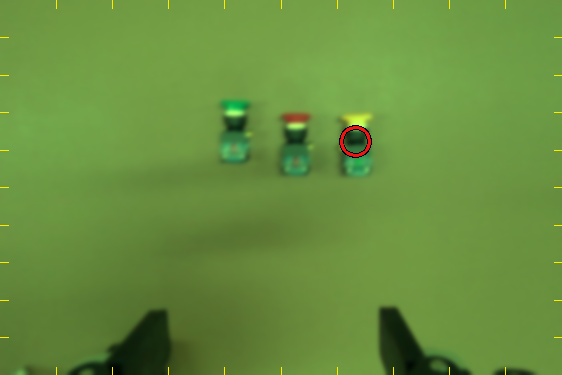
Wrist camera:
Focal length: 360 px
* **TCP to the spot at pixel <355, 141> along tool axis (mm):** 305
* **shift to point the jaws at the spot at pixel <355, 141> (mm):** right: 88; up: 79
